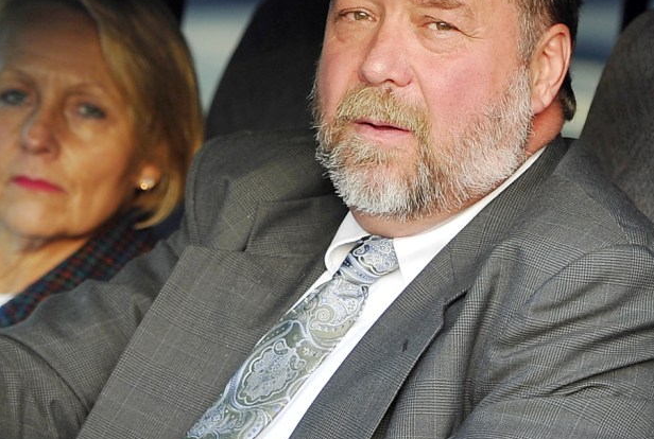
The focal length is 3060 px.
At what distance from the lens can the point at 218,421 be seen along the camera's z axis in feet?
13.5

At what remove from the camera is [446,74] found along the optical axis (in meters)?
4.25

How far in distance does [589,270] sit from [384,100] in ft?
2.24

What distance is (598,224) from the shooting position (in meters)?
3.89

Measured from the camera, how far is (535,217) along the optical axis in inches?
156

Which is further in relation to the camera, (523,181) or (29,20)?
(29,20)

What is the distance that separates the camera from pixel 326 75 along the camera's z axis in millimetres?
4572

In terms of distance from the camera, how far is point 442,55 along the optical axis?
168 inches

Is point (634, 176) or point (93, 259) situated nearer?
point (634, 176)

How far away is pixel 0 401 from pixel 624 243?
1007mm

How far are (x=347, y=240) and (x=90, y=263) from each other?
60.8 inches

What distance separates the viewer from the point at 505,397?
3.59m

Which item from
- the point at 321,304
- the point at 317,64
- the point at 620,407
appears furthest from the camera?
the point at 317,64

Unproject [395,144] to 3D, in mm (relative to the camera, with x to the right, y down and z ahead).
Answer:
(97, -106, 4315)

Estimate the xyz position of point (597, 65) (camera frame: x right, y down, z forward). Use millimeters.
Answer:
(725, -415, 8225)

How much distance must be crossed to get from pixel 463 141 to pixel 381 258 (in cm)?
21

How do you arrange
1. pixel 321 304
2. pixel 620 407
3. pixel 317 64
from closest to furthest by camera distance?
pixel 620 407 → pixel 321 304 → pixel 317 64

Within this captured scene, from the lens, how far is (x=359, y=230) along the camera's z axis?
15.1 feet

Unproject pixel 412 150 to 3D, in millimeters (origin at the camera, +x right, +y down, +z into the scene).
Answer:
(120, -98, 4296)

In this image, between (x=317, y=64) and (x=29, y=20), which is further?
(x=29, y=20)

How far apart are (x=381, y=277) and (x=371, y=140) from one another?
20 centimetres

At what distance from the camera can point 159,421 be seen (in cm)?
420

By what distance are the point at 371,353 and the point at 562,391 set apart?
405 mm
